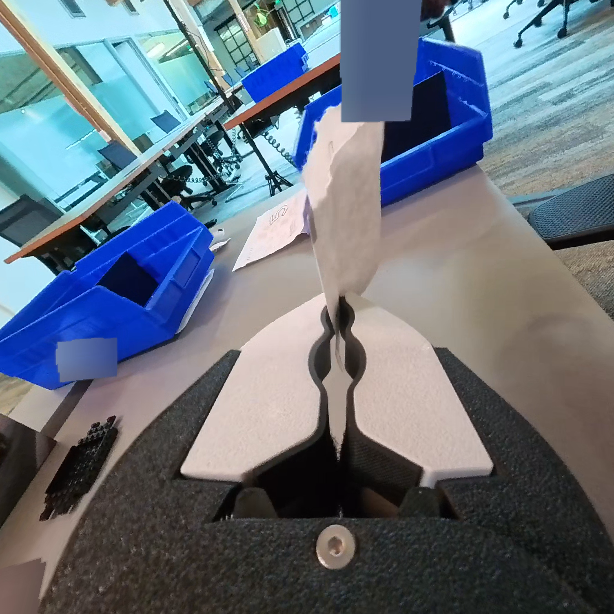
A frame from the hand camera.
**Question:** Depth reading at the surface at <290, 384>?
**Answer:** Approximately 3.3 inches.

**Question:** which one closer to camera, the surface at <37, 357> or the surface at <188, 193>?
**Answer:** The surface at <37, 357>.

**Question:** The surface at <302, 482> vs the surface at <457, 563>: is the first one nearer the camera?
**Answer:** Nope.

**Question:** Roughly how far is the surface at <290, 384> from the surface at <302, 482> in the actual scene?
**Answer:** Approximately 0.9 inches.

**Question:** depth check: the surface at <582, 275> beyond the surface at <160, 296>?
**Answer:** Yep.

**Question:** So how far is the surface at <582, 275> from the surface at <37, 357>?
**Answer:** Approximately 52.0 inches.

